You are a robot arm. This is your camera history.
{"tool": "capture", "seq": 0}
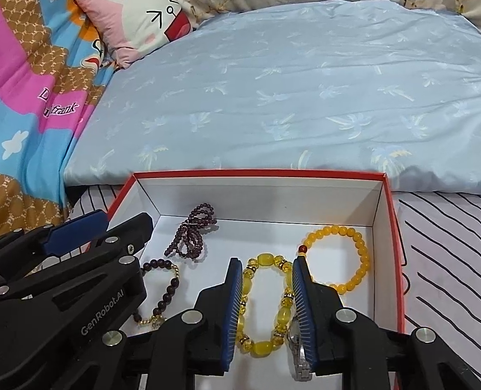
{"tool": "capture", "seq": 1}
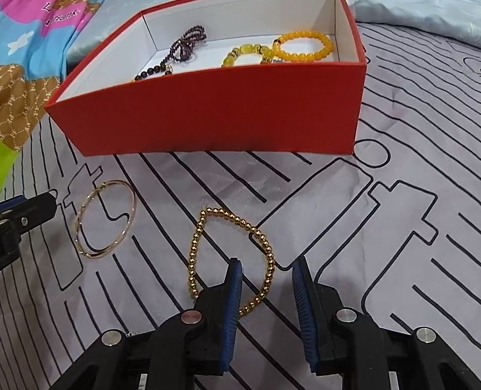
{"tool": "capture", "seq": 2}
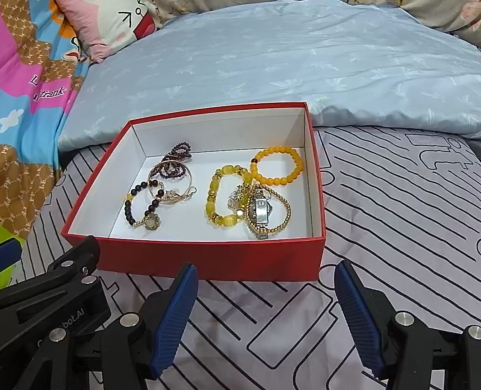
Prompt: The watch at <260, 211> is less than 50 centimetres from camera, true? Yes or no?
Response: Yes.

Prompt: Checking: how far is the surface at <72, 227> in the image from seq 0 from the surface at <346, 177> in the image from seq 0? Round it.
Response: Around 19 centimetres.

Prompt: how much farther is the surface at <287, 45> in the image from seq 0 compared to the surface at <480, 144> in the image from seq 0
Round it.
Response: Around 28 centimetres.

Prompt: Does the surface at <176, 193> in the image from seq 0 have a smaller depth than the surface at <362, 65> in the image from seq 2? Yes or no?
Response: Yes.

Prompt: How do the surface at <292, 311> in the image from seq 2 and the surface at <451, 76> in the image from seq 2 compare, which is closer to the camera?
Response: The surface at <292, 311> in the image from seq 2.

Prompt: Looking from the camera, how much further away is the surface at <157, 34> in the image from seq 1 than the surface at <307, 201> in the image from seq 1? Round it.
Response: Around 13 centimetres.

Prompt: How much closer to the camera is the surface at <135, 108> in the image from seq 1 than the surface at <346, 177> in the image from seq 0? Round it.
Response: 3 centimetres.

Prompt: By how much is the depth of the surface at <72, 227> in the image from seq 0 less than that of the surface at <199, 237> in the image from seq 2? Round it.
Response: 11 centimetres.

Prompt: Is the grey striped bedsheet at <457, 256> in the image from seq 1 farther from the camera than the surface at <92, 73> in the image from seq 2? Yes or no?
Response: No.

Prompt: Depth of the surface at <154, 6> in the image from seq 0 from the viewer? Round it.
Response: Around 66 centimetres.

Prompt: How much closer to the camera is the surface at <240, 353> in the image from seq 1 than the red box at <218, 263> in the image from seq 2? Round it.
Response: 8 centimetres.

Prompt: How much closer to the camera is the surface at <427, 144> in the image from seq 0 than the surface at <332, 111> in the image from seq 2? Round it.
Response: 11 centimetres.

